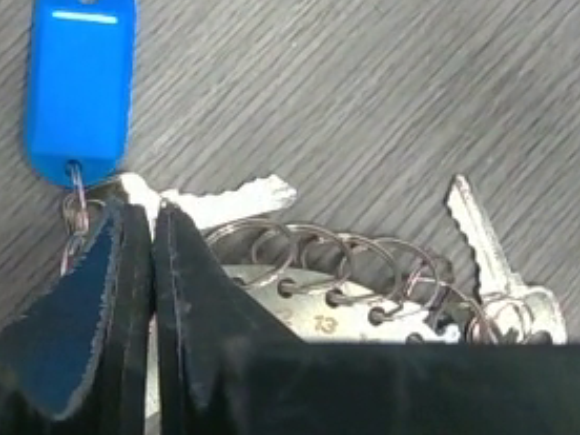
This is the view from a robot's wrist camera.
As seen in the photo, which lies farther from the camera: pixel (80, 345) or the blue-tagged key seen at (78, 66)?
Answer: the blue-tagged key seen at (78, 66)
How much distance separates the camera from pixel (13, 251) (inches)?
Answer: 6.9 inches
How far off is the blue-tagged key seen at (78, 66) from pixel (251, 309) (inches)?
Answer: 3.6 inches
